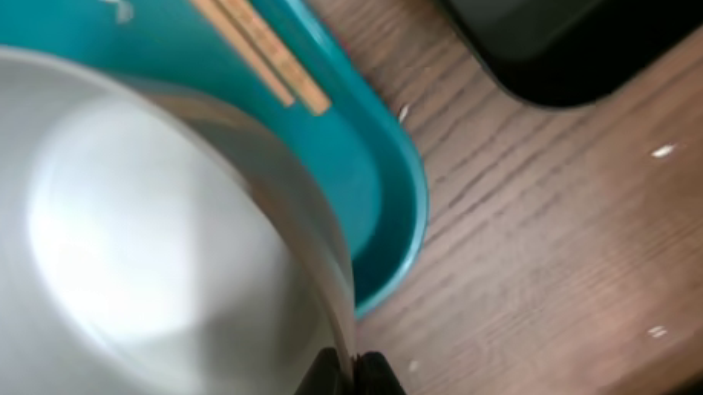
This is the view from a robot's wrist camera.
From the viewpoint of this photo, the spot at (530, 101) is 0.135 meters away.
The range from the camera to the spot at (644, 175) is 0.185 meters.
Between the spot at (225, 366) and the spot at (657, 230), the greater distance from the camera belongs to the spot at (657, 230).
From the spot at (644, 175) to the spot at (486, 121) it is 0.065 meters.
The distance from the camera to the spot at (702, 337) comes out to 0.211 meters.
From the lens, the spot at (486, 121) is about 0.177 meters away.
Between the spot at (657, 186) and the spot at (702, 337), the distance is 0.077 meters.
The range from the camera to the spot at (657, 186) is 0.187 meters.
